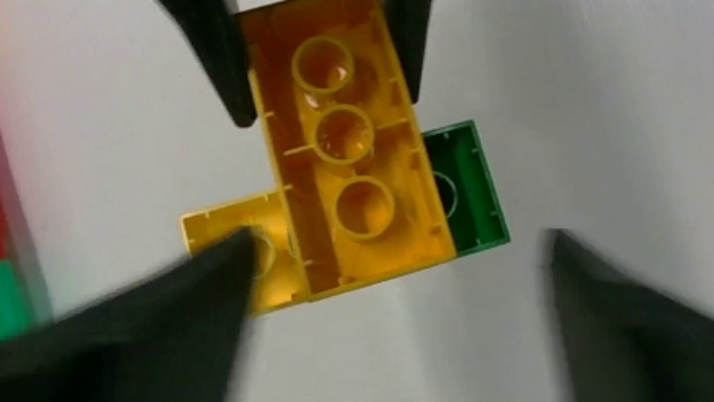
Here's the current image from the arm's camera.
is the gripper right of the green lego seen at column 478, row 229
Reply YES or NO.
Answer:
NO
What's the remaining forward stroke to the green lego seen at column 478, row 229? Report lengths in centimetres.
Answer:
0.8
